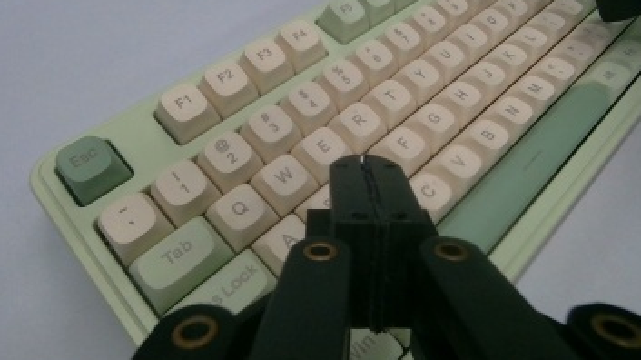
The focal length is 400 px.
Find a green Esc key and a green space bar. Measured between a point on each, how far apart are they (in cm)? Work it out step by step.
Green Esc key: pixel (93, 170), depth ≈ 12.8 cm
Green space bar: pixel (487, 213), depth ≈ 13.6 cm
Offset across the image ≈ 13.3 cm
Depth offset = 13.6 - 12.8 = 0.8 cm
Total distance = sqrt(offset across the image^2 + depth offset^2) = sqrt(13.3^2 + 0.8^2) = 13.3 cm
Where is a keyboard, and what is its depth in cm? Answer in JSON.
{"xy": [456, 70], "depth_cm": 17.4}
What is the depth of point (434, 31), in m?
0.181
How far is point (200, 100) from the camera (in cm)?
14.6
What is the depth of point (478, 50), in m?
0.181
